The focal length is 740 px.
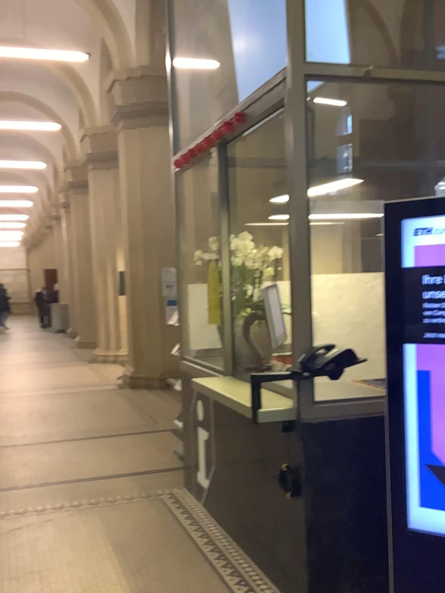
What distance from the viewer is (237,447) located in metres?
4.26

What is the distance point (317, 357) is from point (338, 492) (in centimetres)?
65

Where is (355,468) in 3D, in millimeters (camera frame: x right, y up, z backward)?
(619, -799, -3398)

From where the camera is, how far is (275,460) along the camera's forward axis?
12.1 feet

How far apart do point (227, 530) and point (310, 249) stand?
6.67 ft

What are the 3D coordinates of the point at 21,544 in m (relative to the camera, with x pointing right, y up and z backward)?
(-1.18, -1.47, -4.36)

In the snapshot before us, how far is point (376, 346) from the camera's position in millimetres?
3434

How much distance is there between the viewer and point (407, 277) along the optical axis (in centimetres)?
260

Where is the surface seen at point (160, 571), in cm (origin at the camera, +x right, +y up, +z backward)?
(-33, -147, -391)

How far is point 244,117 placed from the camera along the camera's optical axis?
387 cm

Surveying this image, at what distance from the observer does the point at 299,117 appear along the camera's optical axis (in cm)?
333

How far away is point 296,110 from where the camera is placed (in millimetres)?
3331

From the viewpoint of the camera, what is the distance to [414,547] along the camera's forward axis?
2.57 m

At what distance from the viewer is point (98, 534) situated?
4.50 meters
